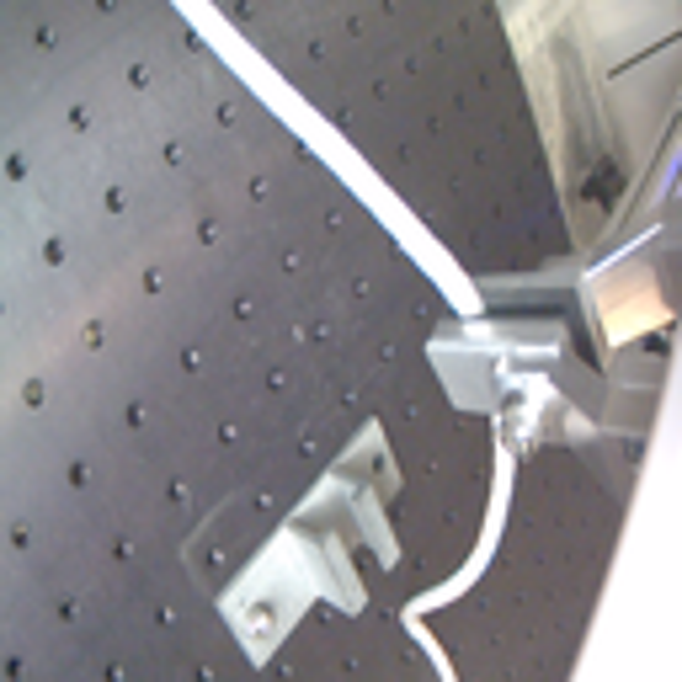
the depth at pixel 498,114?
~0.296 metres
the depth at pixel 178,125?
~0.191 metres
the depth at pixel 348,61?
~0.236 metres
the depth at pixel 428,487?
~0.260 metres
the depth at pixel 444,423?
~0.267 metres
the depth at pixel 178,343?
~0.191 metres
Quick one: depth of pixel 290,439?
~0.217 metres
